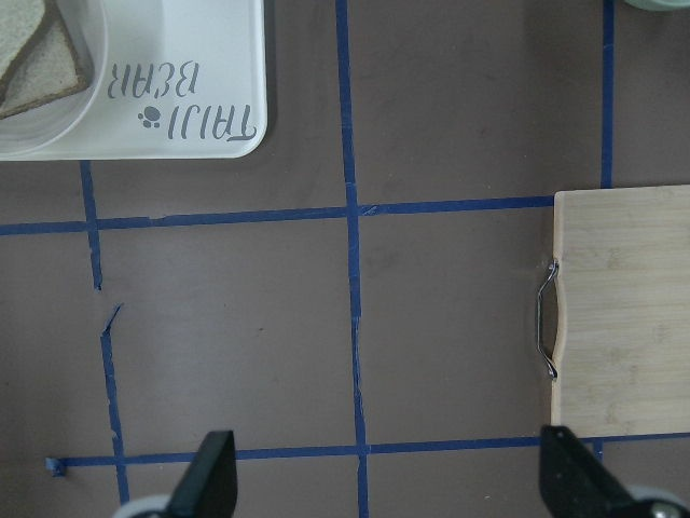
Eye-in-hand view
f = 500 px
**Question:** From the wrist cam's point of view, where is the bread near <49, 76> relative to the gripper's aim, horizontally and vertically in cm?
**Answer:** To face the bread near <49, 76> head-on, the hand should translate 26.9 centimetres to the left and 18.4 centimetres up.

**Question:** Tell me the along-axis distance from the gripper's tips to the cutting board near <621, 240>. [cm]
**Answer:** For the fingertips to be even with the cutting board near <621, 240>, the arm must advance 30.2 centimetres.

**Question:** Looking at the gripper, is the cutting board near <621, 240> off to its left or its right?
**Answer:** The cutting board near <621, 240> lies to the gripper's right.

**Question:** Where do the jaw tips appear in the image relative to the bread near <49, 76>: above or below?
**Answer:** In the image, the jaw tips are below the bread near <49, 76>.

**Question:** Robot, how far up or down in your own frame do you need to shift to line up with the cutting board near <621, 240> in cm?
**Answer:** In the gripper's frame, the cutting board near <621, 240> sits relative to its pointing line, up or down, at 4.2 centimetres up.

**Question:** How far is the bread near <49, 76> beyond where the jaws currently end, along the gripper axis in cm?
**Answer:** The gripper's remaining advance to be level with the bread near <49, 76> is 29.0 centimetres.

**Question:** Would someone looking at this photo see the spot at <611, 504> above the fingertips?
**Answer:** No.

